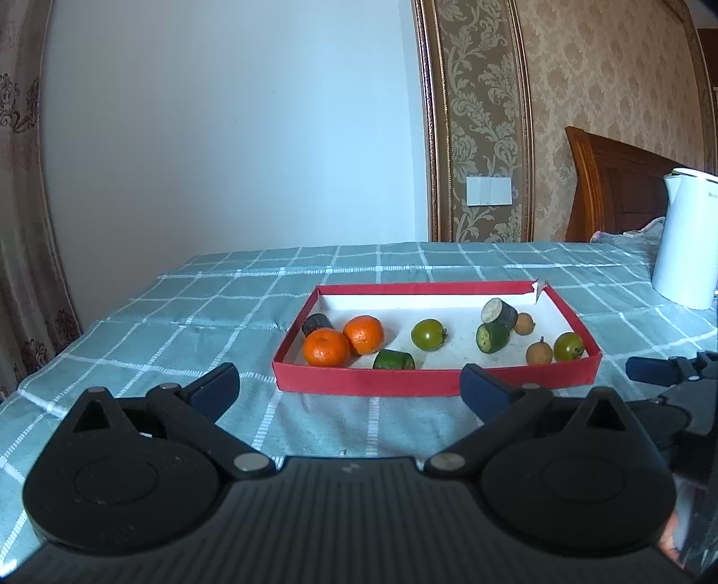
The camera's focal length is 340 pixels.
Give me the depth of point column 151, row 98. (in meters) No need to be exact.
0.75
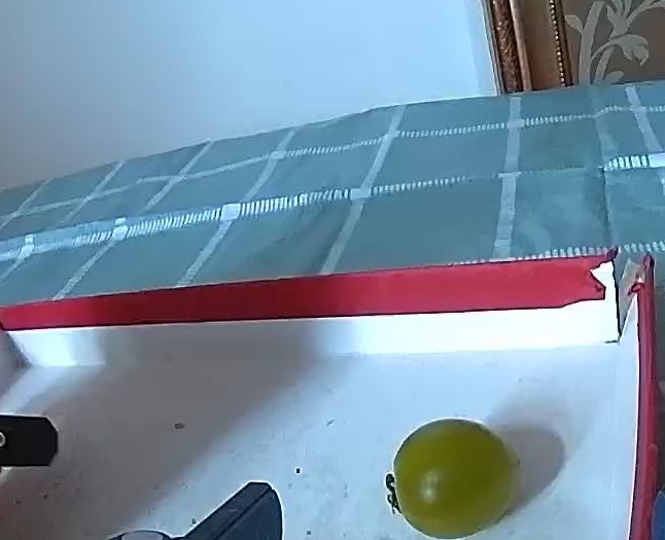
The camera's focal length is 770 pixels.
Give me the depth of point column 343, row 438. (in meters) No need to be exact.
0.26
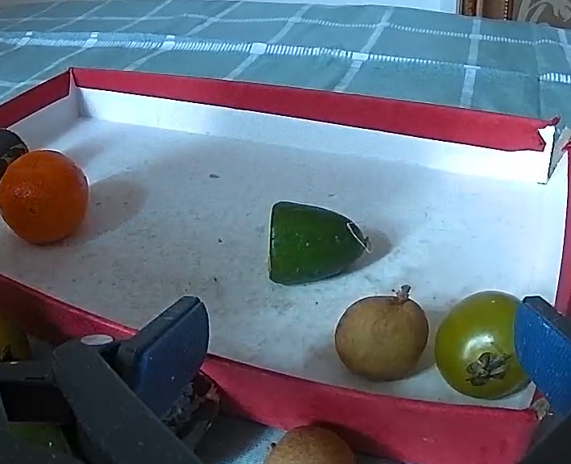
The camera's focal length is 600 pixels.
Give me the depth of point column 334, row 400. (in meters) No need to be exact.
0.15
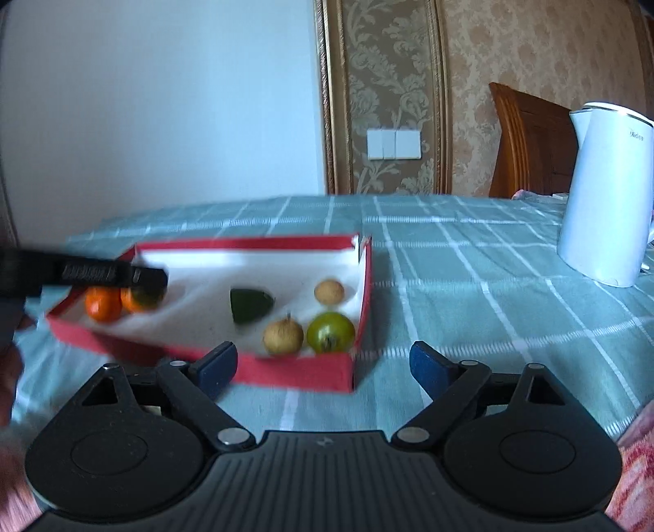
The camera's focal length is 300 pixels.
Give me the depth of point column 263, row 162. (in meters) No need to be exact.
0.87
